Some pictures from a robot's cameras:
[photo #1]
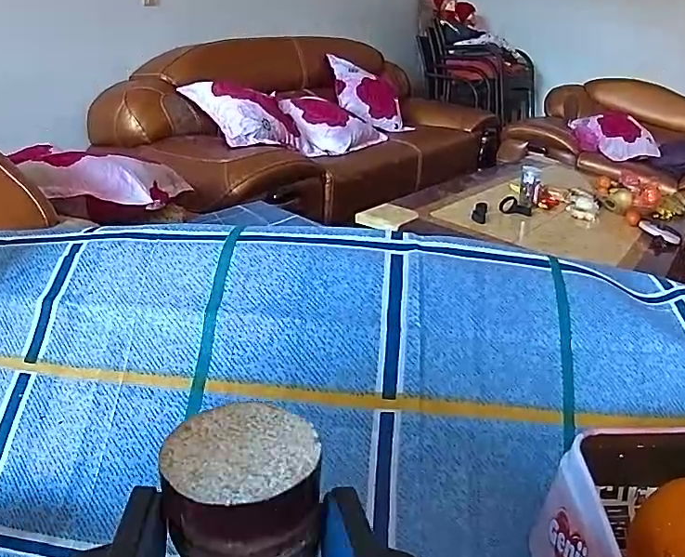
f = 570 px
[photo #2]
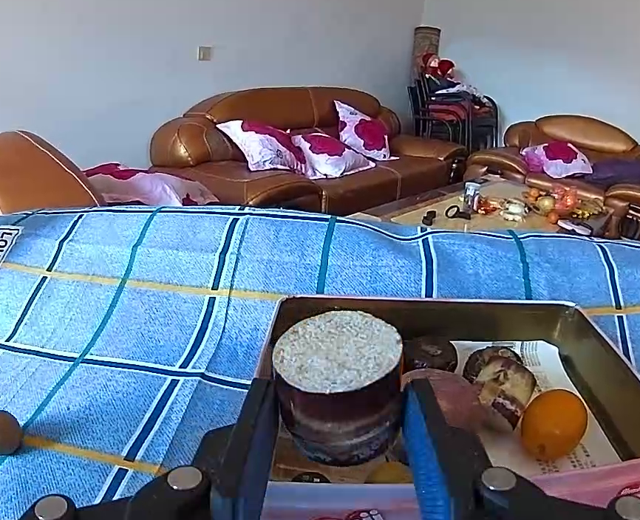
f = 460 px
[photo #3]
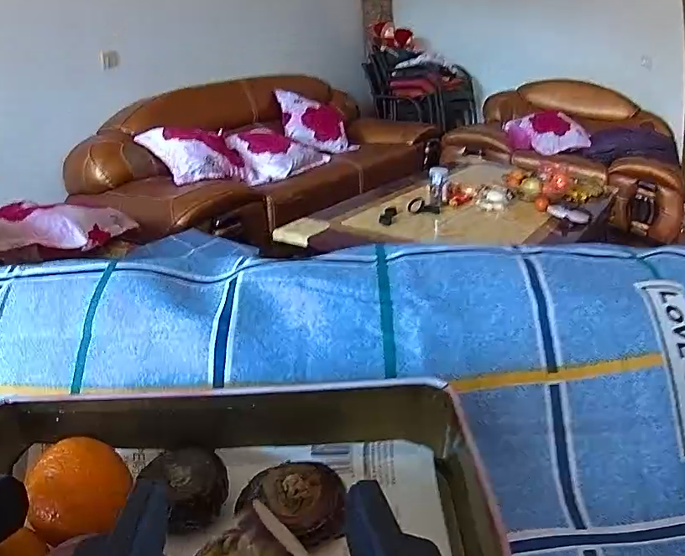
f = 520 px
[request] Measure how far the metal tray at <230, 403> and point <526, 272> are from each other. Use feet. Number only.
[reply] 0.5
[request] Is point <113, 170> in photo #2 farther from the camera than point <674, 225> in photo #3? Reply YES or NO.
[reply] NO
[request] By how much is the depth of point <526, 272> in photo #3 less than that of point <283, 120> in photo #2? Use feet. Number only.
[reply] 8.1
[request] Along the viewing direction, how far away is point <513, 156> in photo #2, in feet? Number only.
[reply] 10.1
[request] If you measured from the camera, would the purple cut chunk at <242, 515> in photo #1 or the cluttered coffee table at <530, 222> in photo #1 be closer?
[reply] purple cut chunk
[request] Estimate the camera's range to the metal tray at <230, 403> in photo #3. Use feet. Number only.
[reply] 0.6
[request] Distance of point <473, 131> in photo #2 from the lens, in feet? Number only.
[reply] 11.7
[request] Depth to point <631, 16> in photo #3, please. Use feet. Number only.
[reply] 9.8
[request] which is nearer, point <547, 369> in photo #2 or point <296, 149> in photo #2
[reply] point <547, 369> in photo #2
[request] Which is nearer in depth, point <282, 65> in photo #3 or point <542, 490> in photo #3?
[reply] point <542, 490> in photo #3
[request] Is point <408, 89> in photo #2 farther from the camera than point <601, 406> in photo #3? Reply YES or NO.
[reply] YES
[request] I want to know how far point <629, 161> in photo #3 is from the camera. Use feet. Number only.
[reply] 8.5
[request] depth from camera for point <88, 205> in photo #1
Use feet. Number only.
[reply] 4.0
